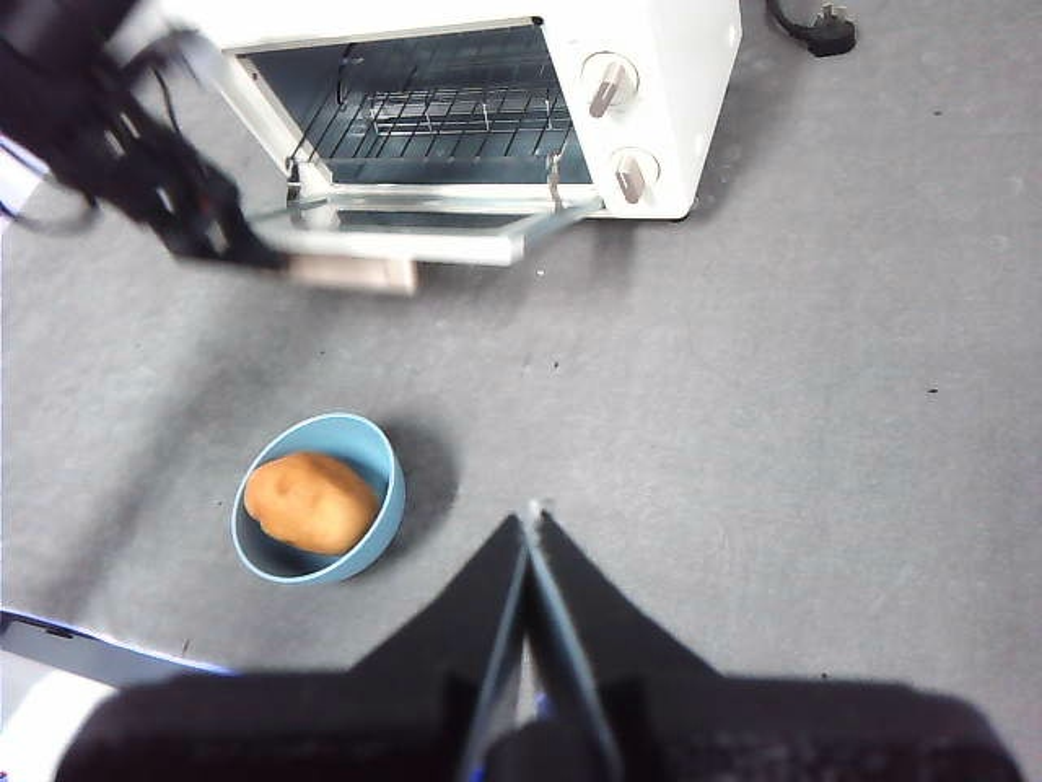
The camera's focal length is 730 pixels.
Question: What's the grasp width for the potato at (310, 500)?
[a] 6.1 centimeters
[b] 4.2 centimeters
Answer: a

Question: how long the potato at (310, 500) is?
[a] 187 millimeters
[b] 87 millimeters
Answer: b

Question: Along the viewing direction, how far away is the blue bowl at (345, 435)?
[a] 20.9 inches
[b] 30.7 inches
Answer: a

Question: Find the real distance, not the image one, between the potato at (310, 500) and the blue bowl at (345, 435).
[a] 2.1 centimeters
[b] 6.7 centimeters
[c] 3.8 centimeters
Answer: b

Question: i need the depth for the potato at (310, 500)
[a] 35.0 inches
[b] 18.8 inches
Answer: b

